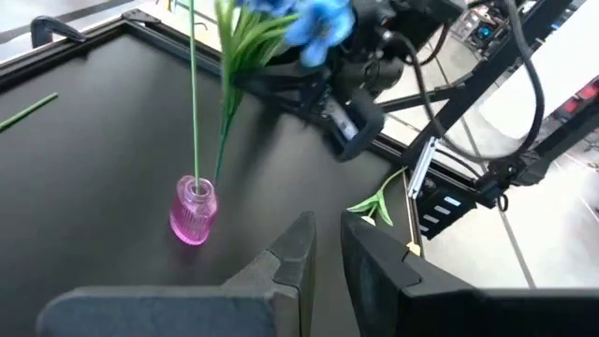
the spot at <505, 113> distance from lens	3722 mm
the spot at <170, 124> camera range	525 mm
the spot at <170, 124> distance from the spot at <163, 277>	274 mm
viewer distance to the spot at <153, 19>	697 mm
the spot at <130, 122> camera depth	491 mm
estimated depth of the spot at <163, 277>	358 mm
